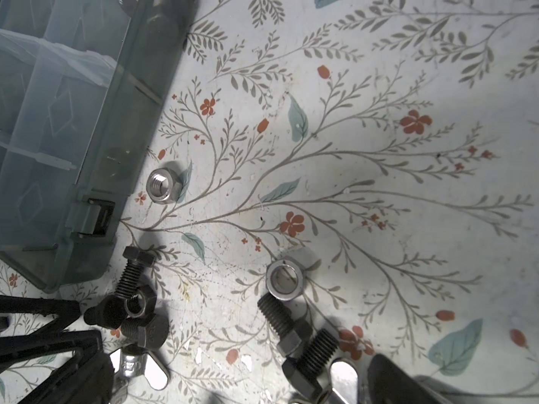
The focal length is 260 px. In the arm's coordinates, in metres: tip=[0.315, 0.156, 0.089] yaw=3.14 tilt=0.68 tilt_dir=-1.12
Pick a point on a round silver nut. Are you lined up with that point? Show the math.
Round silver nut: at (285, 278)
Going straight down, the gripper lands at: (273, 325)
Offset right in the picture ≈ 0.006 m
Offset up in the picture ≈ 0.025 m
Picture right, in the arm's axes = (cos(yaw), sin(yaw)) = (cos(3.14), sin(3.14)) = (-1.000, 0.002)
Picture up, in the arm's axes = (-sin(yaw), cos(yaw)) = (-0.002, -1.000)
Move = offset right * picture right + offset up * picture up = 0.006 * (-1.000, 0.002) + 0.025 * (-0.002, -1.000) = (-0.006, -0.025) m
Target = tip + move = (0.315, 0.156) + (-0.006, -0.025) = (0.309, 0.131) m
Length of the move = sqrt((-0.006)^2 + (-0.025)^2) = 0.026 m
Lined up (within 0.02 m)? 0.026 >= 0.02, so no
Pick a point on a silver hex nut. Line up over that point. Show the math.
Silver hex nut: at (162, 185)
Going straight down, the gripper lands at: (273, 325)
Offset right in the picture ≈ -0.090 m
Offset up in the picture ≈ 0.092 m
Picture right, in the arm's axes = (cos(yaw), sin(yaw)) = (cos(3.14), sin(3.14)) = (-1.000, 0.002)
Picture up, in the arm's axes = (-sin(yaw), cos(yaw)) = (-0.002, -1.000)
Move = offset right * picture right + offset up * picture up = -0.090 * (-1.000, 0.002) + 0.092 * (-0.002, -1.000) = (0.090, -0.092) m
Target = tip + move = (0.315, 0.156) + (0.090, -0.092) = (0.405, 0.064) m
Length of the move = sqrt(0.090^2 + (-0.092)^2) = 0.129 m
Lined up before moving (within 0.02 m)? 0.129 >= 0.02, so no
